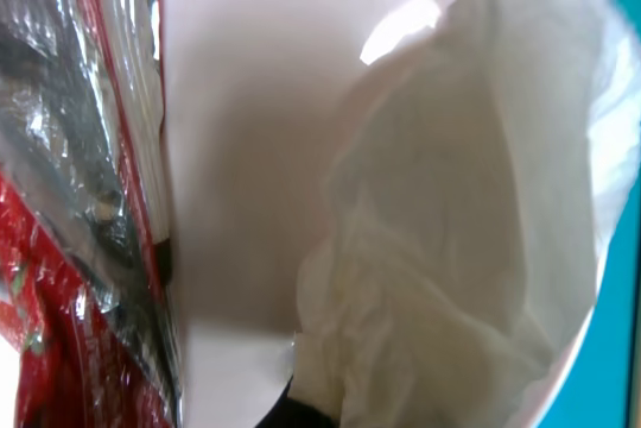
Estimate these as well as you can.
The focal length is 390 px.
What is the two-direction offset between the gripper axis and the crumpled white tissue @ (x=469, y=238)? Right: 32 millimetres, up: 23 millimetres
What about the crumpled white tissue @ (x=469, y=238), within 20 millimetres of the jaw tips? No
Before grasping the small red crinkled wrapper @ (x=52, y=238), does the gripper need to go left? Yes
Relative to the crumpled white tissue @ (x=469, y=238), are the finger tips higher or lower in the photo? Lower
